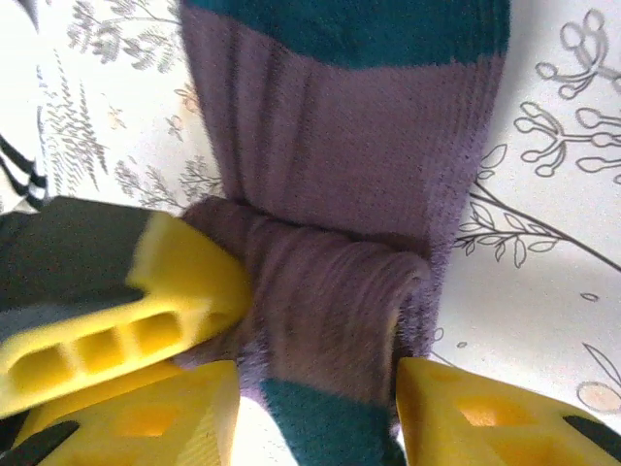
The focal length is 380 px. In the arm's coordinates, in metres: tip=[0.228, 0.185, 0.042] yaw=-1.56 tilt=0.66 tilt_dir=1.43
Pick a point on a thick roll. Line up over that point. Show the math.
Thick roll: pixel (330, 311)
Where the gripper would land: (324, 371)
Offset right in the picture: about -0.001 m
Offset up in the picture: about 0.015 m
Picture right, in the arm's axes = (cos(yaw), sin(yaw)) = (cos(-1.56), sin(-1.56)) = (0.011, -1.000)
Picture up, in the arm's axes = (-sin(yaw), cos(yaw)) = (1.000, 0.011)
Move = offset right * picture right + offset up * picture up = -0.001 * (0.011, -1.000) + 0.015 * (1.000, 0.011) = (0.015, 0.001) m
New position = tip + move = (0.228, 0.185) + (0.015, 0.001) = (0.243, 0.186) m
Length of the move = sqrt(0.015^2 + 0.001^2) = 0.015 m
Lined up before moving (within 0.02 m)? 0.015 < 0.02, so yes
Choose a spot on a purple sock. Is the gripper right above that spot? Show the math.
Purple sock: pixel (335, 183)
Where the gripper would land: (324, 371)
Offset right in the picture: about -0.015 m (as if seen from straight overhead; perspective puts the point's pixel right of the landing spot)
Offset up in the picture: about 0.041 m
Picture right, in the arm's axes = (cos(yaw), sin(yaw)) = (cos(-1.56), sin(-1.56)) = (0.011, -1.000)
Picture up, in the arm's axes = (-sin(yaw), cos(yaw)) = (1.000, 0.011)
Move = offset right * picture right + offset up * picture up = -0.015 * (0.011, -1.000) + 0.041 * (1.000, 0.011) = (0.041, 0.015) m
New position = tip + move = (0.228, 0.185) + (0.041, 0.015) = (0.269, 0.200) m
Length of the move = sqrt(0.041^2 + 0.015^2) = 0.044 m
Lined up (within 0.02 m)? 0.044 >= 0.02, so no
